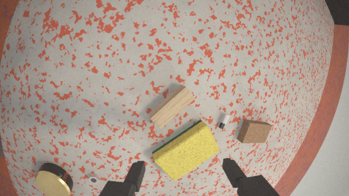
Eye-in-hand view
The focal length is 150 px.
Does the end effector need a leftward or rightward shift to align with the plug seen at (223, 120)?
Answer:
right
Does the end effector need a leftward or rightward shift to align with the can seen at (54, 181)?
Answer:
left
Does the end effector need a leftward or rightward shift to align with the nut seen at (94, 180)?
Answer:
left
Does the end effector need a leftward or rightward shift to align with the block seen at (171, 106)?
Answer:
left
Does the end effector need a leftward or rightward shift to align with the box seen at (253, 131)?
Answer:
right
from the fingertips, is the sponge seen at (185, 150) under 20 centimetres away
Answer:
yes
